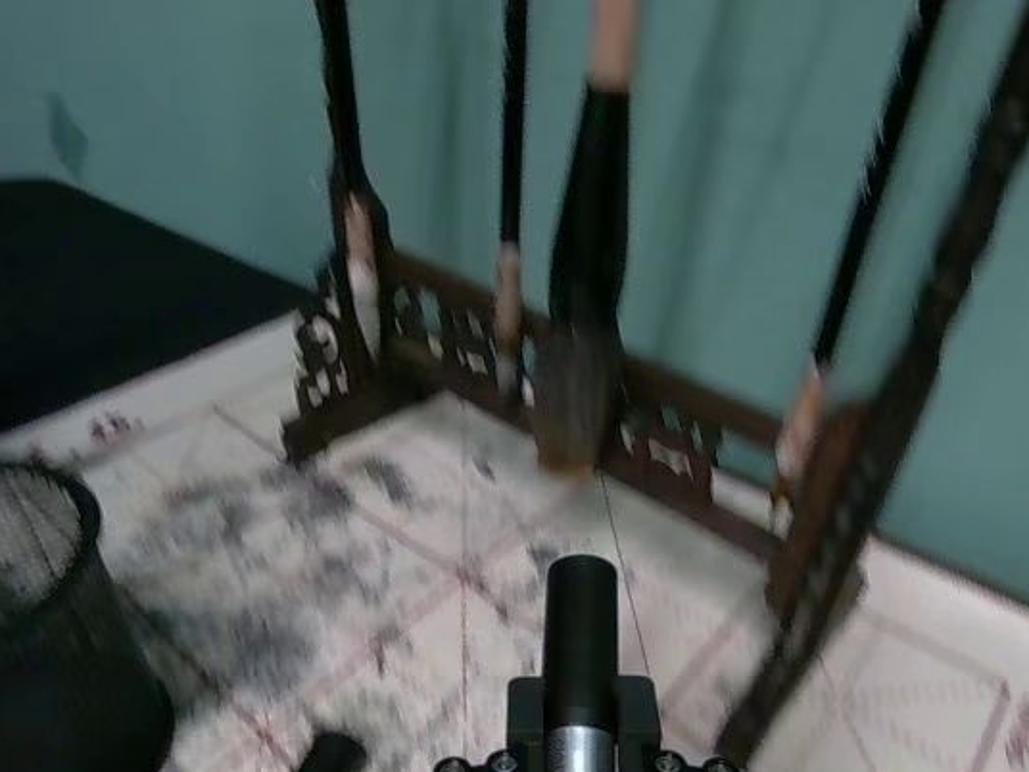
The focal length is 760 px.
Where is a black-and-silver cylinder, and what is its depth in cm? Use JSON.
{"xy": [580, 594], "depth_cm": 17.0}
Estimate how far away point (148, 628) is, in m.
0.265
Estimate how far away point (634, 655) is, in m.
0.262
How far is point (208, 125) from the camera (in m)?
0.532
